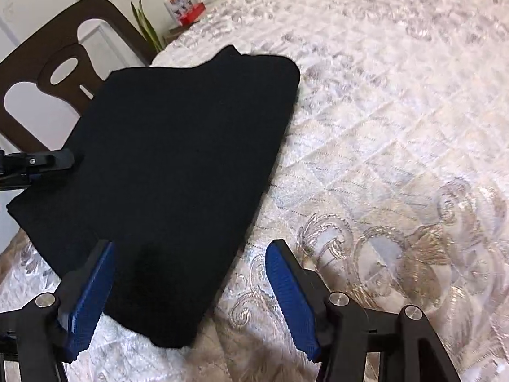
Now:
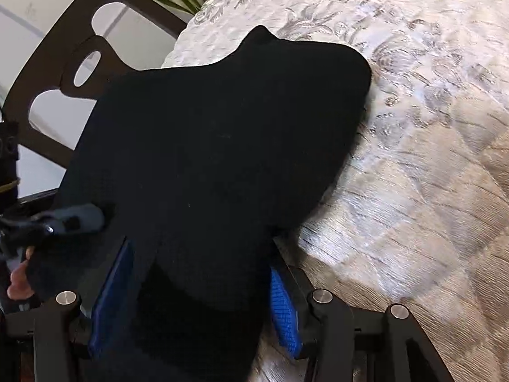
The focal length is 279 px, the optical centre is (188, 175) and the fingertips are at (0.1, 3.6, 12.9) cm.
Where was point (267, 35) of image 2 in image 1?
[235, 51]
